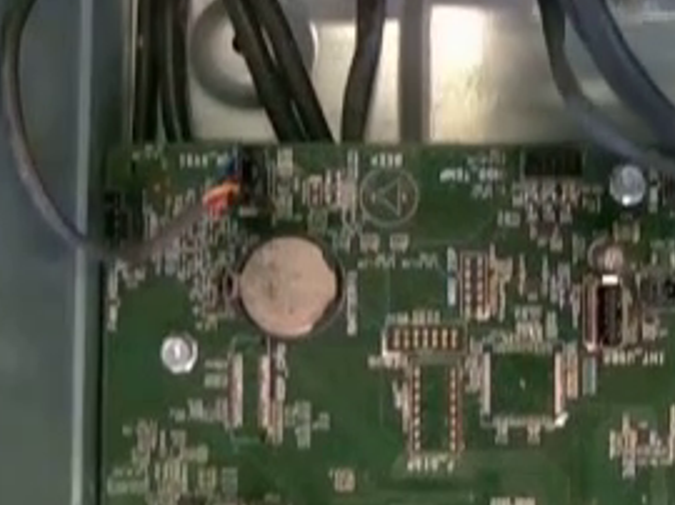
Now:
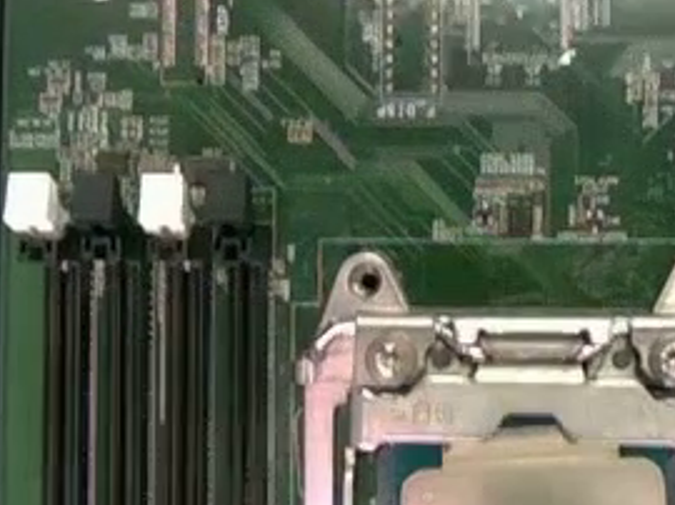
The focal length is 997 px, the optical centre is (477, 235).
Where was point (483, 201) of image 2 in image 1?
out of view
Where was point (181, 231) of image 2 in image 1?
out of view
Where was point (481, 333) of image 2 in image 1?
out of view
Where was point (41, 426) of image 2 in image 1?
out of view
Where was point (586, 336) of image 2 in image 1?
out of view
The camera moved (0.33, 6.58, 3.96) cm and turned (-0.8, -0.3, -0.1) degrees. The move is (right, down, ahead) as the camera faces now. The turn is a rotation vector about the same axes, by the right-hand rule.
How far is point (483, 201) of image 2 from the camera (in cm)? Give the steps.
Match in image 1: out of view, so can't triangulate
Depth ≈ 16.8 cm
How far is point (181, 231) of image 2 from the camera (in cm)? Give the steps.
Match in image 1: out of view, so can't triangulate
Depth ≈ 15.2 cm
